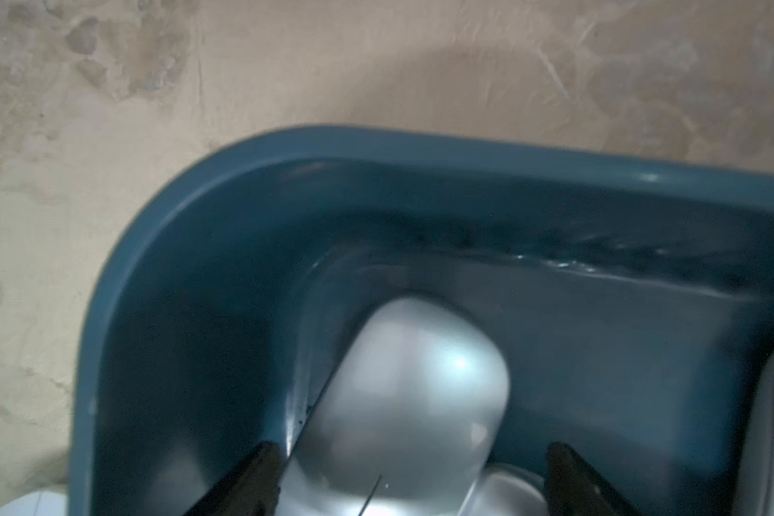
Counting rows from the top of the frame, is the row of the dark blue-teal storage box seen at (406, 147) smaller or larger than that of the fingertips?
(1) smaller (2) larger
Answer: (1) smaller
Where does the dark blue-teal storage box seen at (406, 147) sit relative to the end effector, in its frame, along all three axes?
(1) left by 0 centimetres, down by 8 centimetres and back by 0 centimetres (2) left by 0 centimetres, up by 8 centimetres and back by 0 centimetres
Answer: (2) left by 0 centimetres, up by 8 centimetres and back by 0 centimetres
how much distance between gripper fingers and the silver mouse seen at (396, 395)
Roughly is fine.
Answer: 2 centimetres.
